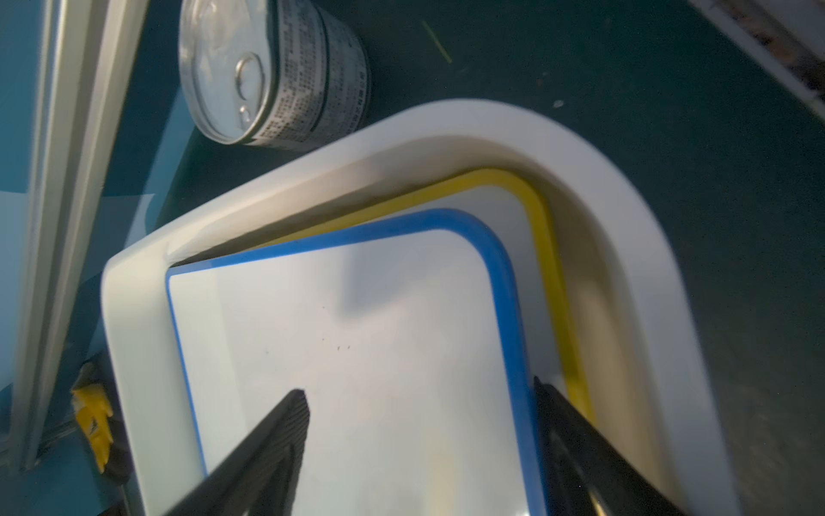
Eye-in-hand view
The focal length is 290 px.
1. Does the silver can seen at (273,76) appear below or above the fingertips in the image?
In the image, the silver can seen at (273,76) is above the fingertips.
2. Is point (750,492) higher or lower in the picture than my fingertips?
Point (750,492) is lower in the picture.
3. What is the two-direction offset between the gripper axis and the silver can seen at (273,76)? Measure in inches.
You'd move 2.2 inches to the left and 3.6 inches up.
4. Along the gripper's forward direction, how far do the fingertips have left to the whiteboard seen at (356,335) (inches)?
About 1.2 inches, forward only.
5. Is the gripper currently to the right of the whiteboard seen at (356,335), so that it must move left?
yes
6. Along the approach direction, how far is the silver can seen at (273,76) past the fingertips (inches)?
Roughly 2.7 inches.
